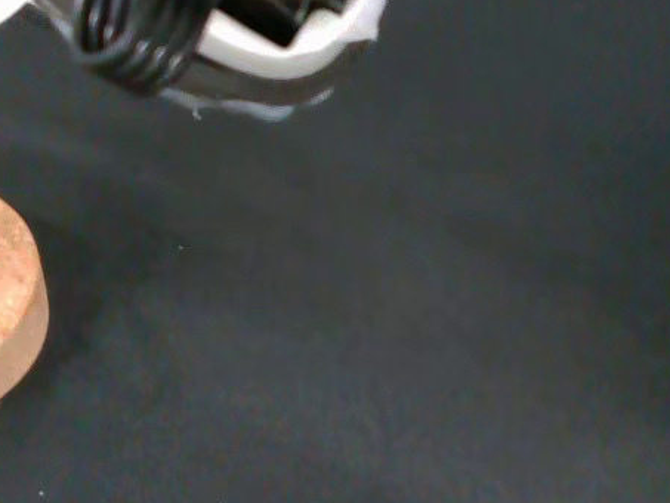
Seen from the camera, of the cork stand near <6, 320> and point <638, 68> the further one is point <638, 68>.
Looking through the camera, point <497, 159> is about 0.381 m away.
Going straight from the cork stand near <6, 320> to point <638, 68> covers 0.308 m.
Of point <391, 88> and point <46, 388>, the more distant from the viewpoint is point <391, 88>.
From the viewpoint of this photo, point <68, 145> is 0.350 m away.
